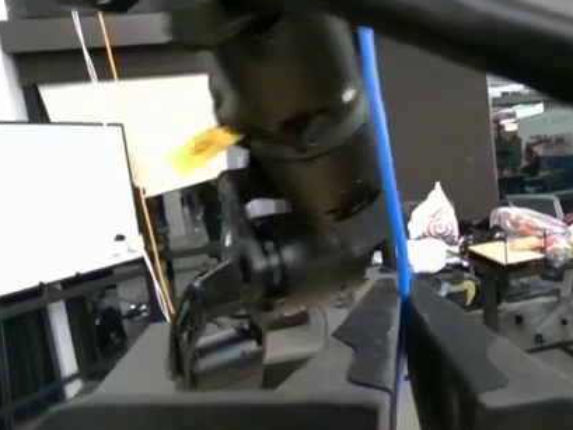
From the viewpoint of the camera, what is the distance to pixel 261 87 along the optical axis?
0.174 m

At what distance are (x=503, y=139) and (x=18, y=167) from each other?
3253mm

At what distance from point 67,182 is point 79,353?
112.4 centimetres

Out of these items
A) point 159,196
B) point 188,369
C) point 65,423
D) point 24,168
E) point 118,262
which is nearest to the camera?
point 65,423

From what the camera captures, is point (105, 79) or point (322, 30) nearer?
point (322, 30)

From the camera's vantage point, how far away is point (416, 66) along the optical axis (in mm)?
3202

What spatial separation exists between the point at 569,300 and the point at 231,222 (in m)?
3.343

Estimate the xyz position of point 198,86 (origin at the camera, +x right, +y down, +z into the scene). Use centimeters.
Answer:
(-57.6, -86.6, 318.3)

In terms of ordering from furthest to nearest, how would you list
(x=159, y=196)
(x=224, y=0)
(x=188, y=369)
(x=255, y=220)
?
(x=159, y=196) → (x=188, y=369) → (x=255, y=220) → (x=224, y=0)

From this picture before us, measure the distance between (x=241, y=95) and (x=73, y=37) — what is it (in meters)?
3.257

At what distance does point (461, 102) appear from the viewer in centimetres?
321.8

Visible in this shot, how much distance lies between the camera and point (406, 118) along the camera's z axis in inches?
127.01

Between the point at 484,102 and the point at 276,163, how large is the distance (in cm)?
345.0

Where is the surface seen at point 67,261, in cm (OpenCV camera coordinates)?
(-119.1, 25.8, 272.1)

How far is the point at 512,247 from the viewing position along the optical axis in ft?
6.797

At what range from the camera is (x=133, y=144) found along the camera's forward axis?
10.365 ft

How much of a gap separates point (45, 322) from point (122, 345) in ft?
2.022

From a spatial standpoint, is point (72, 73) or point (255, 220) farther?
point (72, 73)

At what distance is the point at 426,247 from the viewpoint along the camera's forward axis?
112.33 inches

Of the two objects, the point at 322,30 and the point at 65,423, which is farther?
the point at 322,30

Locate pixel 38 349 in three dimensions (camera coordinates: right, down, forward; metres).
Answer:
(-1.383, 0.764, 2.797)

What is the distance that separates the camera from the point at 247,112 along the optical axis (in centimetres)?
19.2

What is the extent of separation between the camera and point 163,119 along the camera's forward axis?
317.1 centimetres
